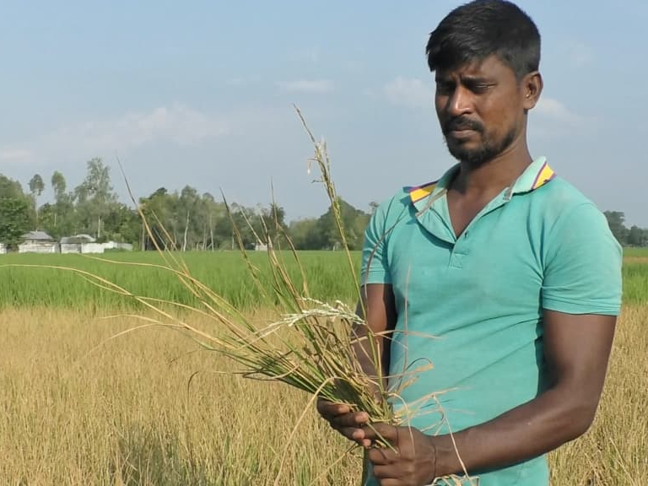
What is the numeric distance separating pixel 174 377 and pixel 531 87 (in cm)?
330

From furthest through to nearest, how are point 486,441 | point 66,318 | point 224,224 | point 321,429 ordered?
point 66,318 → point 321,429 → point 224,224 → point 486,441

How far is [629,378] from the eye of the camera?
13.6 ft

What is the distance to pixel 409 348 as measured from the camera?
124 centimetres

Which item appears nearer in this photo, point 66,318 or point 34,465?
point 34,465

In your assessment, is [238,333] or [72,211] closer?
[238,333]

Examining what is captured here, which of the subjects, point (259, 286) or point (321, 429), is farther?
point (321, 429)

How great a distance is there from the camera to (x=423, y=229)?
127 centimetres

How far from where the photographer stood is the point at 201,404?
3.55m

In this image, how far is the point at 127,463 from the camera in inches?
108

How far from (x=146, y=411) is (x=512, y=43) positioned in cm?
268

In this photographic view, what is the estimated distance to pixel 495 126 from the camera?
4.00 ft

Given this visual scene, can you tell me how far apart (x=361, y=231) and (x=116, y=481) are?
1472 mm

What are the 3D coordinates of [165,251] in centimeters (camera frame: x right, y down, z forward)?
(-32, 2, 142)

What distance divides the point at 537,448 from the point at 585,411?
3.8 inches

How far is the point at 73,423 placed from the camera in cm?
299

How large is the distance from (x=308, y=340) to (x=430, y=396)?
237 millimetres

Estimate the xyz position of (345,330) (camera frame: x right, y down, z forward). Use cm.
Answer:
(4, 15, 124)

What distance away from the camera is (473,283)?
3.83 feet

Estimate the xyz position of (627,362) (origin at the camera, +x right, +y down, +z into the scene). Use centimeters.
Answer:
(195, 77, 460)

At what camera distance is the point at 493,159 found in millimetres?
1263

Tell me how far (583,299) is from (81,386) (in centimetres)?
333

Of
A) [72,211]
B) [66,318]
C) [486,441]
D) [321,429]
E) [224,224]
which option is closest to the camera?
[486,441]
